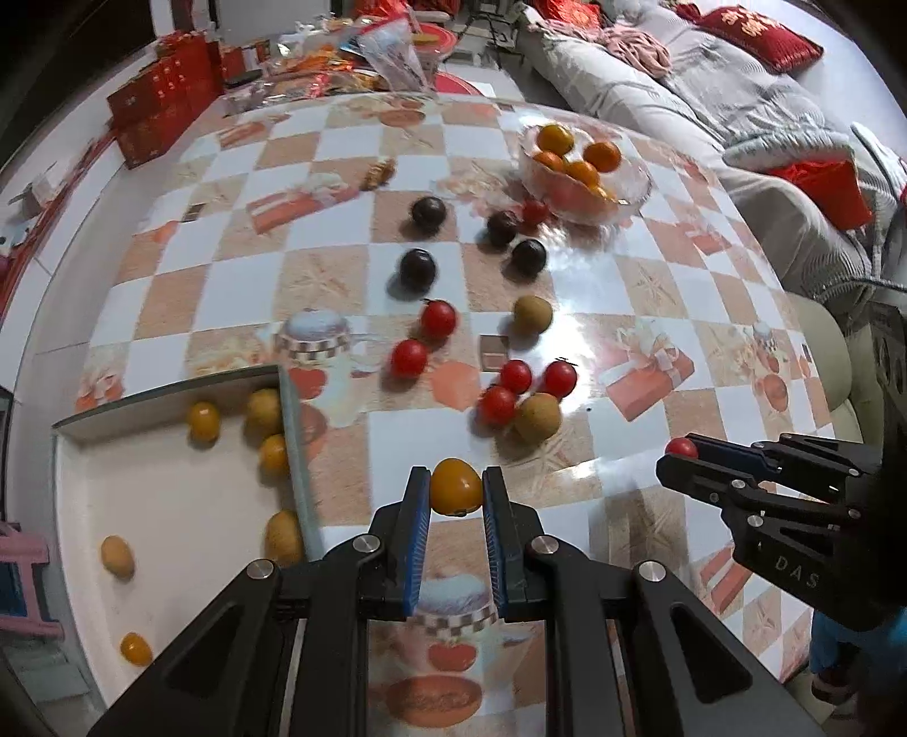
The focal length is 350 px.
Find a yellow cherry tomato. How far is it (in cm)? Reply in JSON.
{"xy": [455, 486], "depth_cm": 11.4}
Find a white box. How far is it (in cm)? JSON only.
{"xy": [170, 511], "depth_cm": 14.8}
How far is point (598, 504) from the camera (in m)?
0.189
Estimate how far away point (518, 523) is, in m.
0.091
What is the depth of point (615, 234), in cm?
27.9
